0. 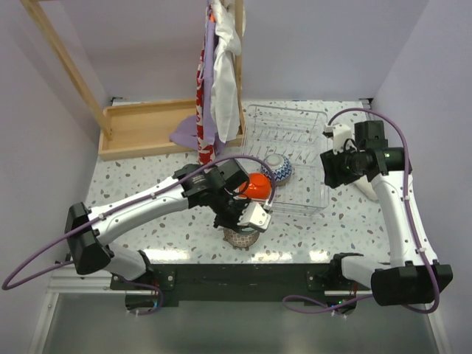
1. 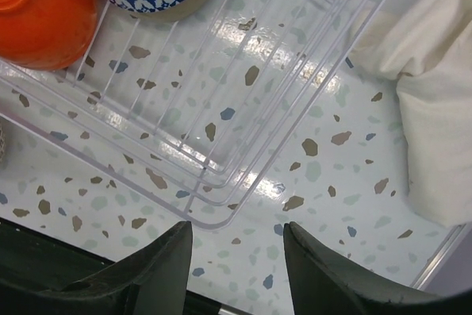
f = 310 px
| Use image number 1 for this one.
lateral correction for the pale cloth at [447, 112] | 188 mm right. |
